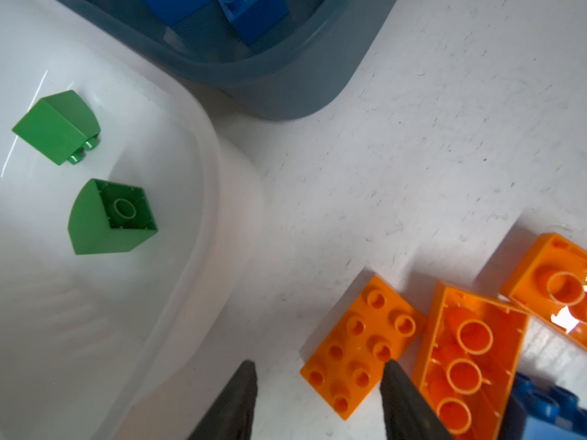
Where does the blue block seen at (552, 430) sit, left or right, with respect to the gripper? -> Right!
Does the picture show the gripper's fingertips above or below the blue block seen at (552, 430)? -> The gripper's fingertips appear above the blue block seen at (552, 430) in the picture.
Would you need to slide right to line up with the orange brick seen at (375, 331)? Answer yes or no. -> Yes
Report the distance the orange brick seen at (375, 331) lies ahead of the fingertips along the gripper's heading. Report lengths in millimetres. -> That'd be 32 mm.
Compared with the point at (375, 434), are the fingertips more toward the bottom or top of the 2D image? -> The fingertips are nearer the top of the 2D image than the point at (375, 434).
